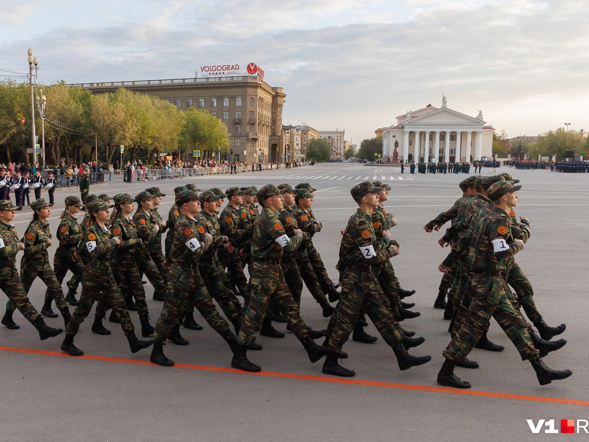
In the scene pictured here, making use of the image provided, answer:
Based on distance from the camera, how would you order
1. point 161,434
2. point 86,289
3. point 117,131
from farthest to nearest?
point 117,131
point 86,289
point 161,434

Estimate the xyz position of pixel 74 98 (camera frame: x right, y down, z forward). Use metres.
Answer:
(-24.39, -13.53, 55.63)

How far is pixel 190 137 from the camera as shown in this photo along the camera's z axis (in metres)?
75.7

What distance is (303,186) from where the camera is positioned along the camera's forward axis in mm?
8022

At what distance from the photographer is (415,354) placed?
238 inches

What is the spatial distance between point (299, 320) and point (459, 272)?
2.58m

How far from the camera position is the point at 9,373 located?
210 inches

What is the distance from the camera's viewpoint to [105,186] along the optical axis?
35335 millimetres

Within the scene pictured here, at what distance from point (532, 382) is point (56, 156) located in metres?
58.0

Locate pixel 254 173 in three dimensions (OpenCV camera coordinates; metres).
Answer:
(-5.41, -6.30, 67.94)

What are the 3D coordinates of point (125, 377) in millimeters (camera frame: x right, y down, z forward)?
(-1776, 1640, 5297)

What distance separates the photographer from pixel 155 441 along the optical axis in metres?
4.08

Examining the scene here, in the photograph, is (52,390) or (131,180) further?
(131,180)

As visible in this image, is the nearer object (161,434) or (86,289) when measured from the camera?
(161,434)

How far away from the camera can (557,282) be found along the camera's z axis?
30.0ft

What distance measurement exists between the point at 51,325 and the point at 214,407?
3543 mm

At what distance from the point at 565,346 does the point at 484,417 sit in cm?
231

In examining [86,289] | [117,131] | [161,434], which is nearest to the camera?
[161,434]

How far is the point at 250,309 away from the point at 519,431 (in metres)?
2.74

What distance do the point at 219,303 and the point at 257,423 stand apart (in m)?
1.94

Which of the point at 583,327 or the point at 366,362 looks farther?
the point at 583,327

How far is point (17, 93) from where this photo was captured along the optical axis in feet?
157

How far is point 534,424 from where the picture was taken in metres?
4.41
